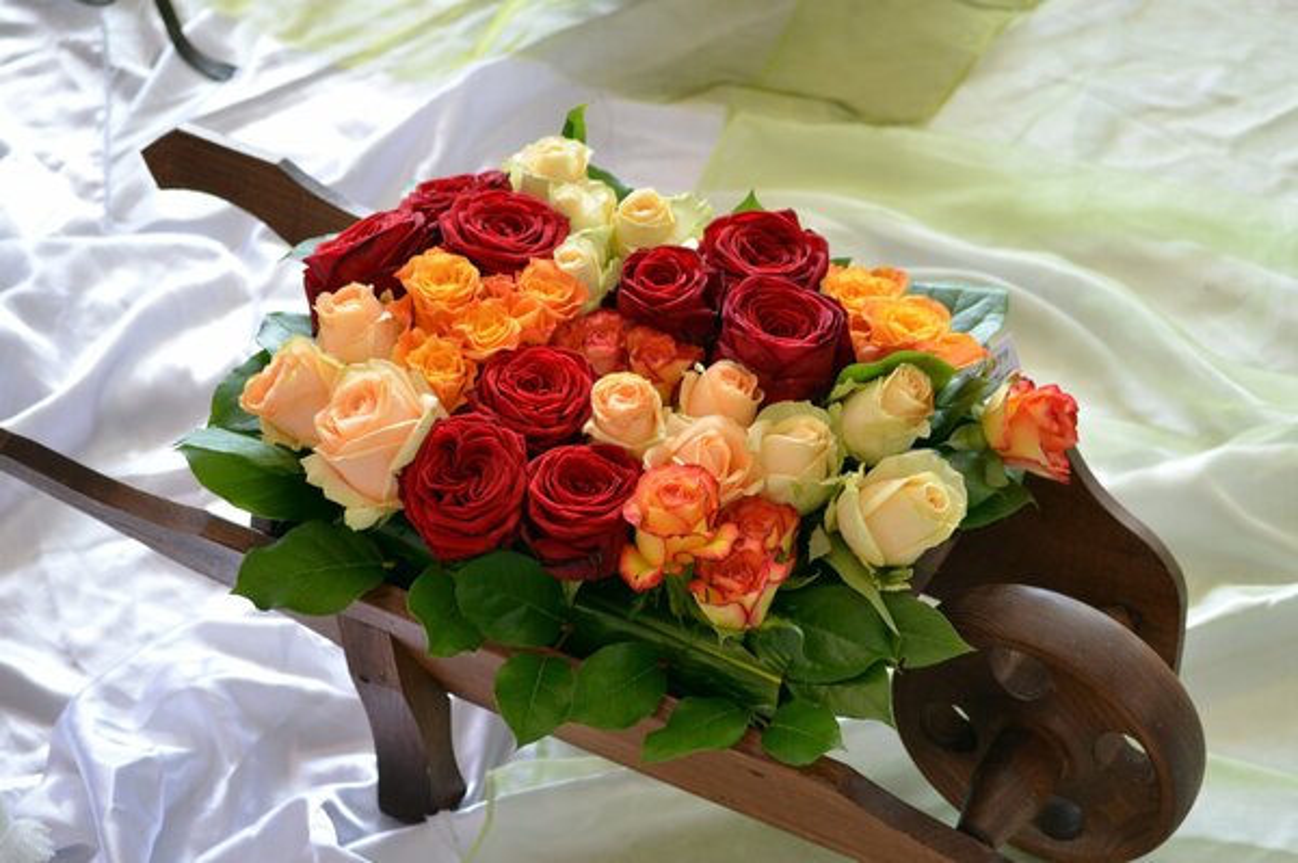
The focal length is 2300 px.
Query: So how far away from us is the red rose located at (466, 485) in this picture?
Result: 930 millimetres
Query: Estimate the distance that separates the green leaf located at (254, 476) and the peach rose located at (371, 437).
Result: 74 millimetres
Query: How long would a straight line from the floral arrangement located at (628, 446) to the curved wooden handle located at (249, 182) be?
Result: 333 millimetres
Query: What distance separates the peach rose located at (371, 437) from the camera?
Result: 930 millimetres
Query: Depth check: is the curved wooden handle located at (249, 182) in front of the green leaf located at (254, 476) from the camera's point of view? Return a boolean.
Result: false
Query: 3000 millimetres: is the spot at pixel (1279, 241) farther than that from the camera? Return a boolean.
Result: false
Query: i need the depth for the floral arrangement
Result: 944 millimetres
